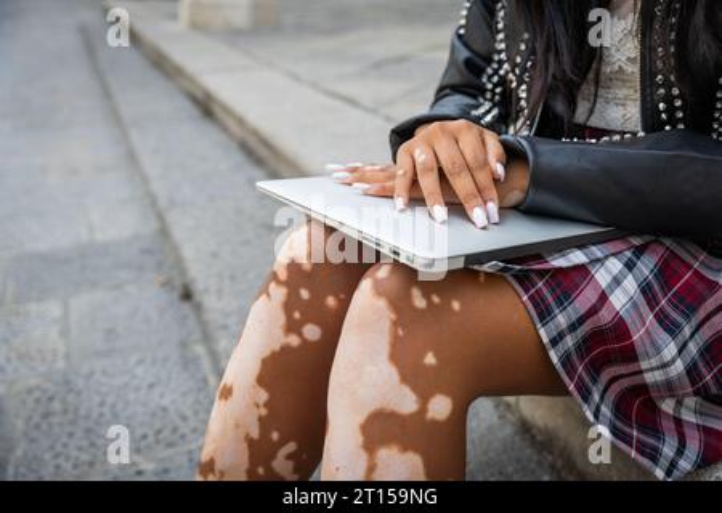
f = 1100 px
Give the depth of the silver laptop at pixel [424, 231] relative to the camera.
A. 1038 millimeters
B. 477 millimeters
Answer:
A
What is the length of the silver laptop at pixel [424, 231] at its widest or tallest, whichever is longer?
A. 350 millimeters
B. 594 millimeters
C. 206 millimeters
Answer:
A
